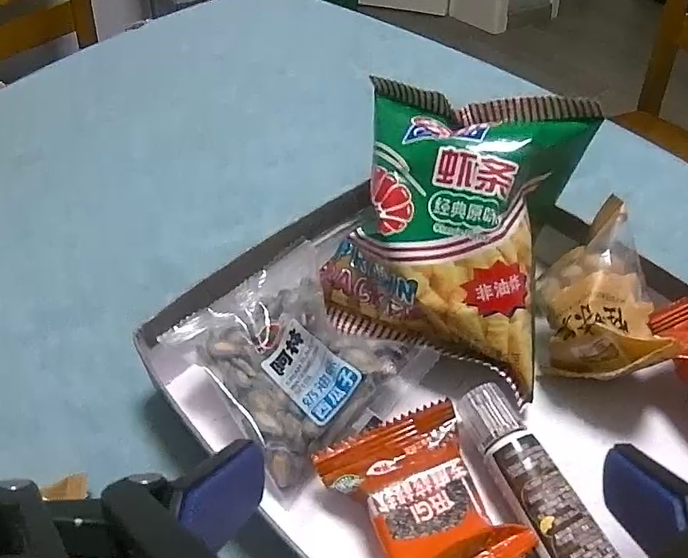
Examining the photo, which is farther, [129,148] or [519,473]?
[129,148]

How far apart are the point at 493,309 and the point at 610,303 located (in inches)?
1.97

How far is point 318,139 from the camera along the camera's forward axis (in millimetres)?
404

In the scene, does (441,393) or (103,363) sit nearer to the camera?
(441,393)

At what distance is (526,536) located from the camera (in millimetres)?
186

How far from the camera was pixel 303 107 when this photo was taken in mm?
436

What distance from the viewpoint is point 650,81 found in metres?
1.107

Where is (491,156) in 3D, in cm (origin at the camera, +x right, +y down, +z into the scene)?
(5.8, -4.9, 22.8)

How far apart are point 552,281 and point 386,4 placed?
2.818 m

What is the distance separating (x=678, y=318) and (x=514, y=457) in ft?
0.317

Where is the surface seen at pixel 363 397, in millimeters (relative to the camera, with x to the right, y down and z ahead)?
(7, 45, 223)

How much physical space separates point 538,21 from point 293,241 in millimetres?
2802

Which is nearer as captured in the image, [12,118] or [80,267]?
[80,267]

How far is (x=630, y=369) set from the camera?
222mm

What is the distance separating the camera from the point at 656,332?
22.3 cm

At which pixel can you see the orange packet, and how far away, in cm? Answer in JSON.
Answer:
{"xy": [429, 510], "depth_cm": 19.4}

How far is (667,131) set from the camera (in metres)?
1.044

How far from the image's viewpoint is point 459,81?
0.454 metres
